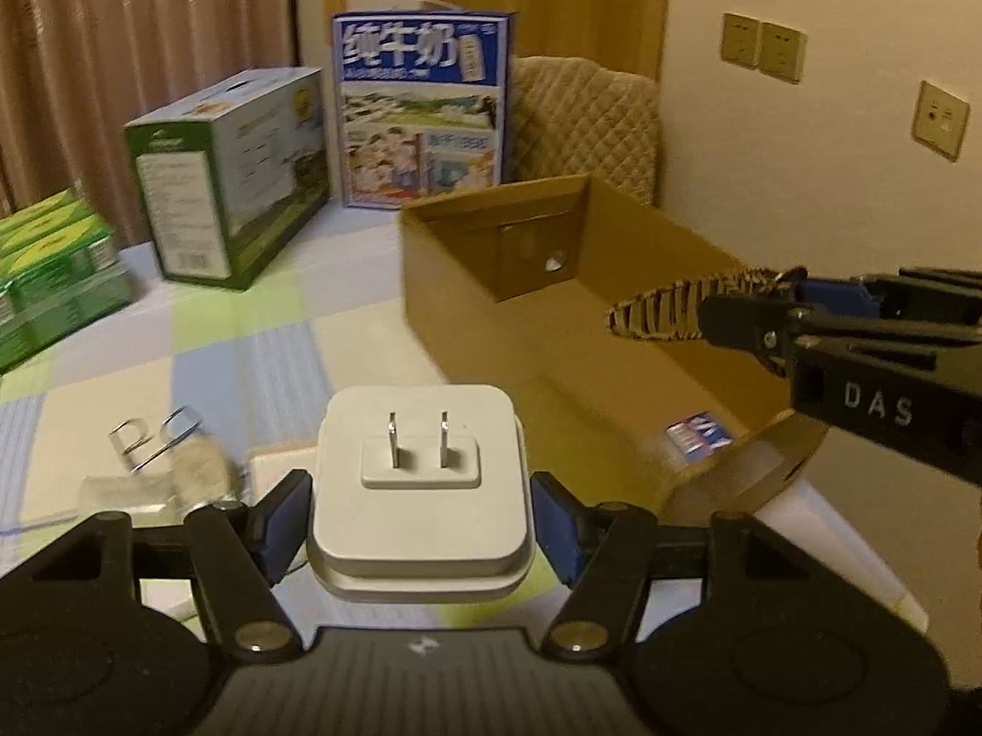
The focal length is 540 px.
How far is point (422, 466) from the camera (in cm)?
13.5
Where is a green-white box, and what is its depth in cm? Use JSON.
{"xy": [229, 165], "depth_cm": 51.4}
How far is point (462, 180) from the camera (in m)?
0.693
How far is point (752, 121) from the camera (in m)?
0.746
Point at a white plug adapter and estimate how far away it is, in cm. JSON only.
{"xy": [419, 505], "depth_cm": 13.0}
